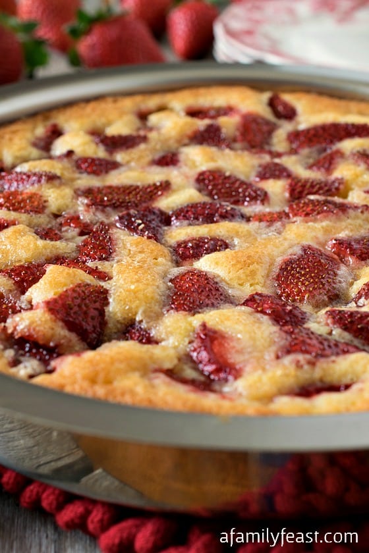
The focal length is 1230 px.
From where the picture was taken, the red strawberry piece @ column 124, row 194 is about eighteen inches away.
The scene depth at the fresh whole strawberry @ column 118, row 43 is twenty-four inches.
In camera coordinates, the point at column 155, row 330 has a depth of sixteen inches.
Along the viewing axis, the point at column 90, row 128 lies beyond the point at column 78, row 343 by five inches.
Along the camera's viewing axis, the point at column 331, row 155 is nineteen inches out.
